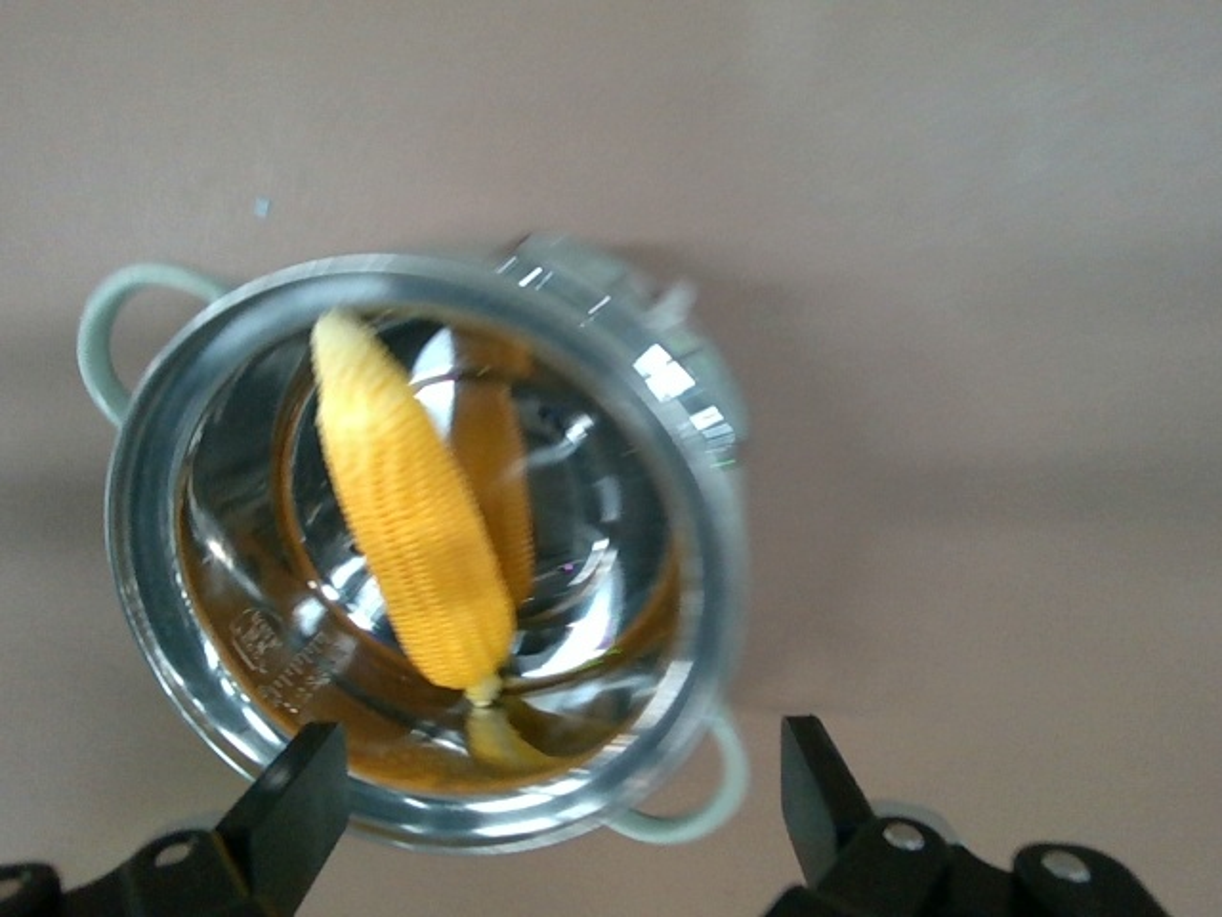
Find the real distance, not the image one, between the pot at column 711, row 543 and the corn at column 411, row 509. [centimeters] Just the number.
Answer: 9.7
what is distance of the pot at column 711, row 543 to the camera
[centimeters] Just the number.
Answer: 24.0
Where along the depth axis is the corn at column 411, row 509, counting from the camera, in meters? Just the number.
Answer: 0.236
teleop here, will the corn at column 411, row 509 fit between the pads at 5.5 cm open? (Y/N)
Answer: Y
